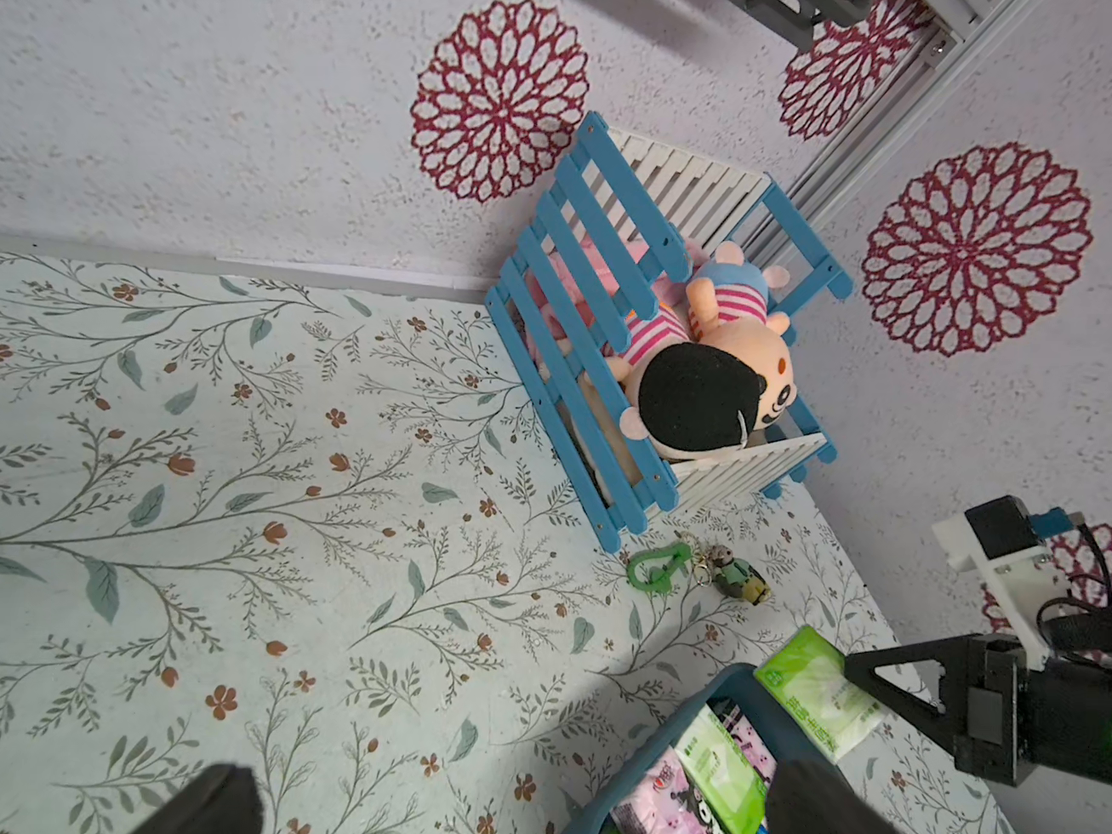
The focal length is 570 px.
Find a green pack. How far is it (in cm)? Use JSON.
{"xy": [837, 712], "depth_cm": 41.2}
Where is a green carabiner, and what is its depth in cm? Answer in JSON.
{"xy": [656, 585], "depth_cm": 53.6}
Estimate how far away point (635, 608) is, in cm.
51.7
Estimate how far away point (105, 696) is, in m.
0.309
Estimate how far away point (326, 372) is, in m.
0.490
